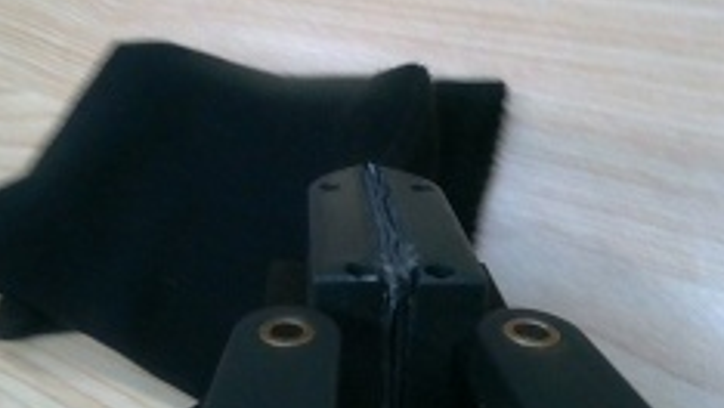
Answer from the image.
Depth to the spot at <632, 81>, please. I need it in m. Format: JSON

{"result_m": 0.163}

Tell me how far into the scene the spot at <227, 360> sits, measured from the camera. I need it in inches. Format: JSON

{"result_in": 2.6}

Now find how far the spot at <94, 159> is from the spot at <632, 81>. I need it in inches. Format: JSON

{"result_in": 5.5}

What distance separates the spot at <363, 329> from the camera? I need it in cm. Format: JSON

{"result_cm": 7.8}

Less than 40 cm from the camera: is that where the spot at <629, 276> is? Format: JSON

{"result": true}

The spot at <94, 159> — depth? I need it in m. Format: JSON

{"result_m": 0.182}

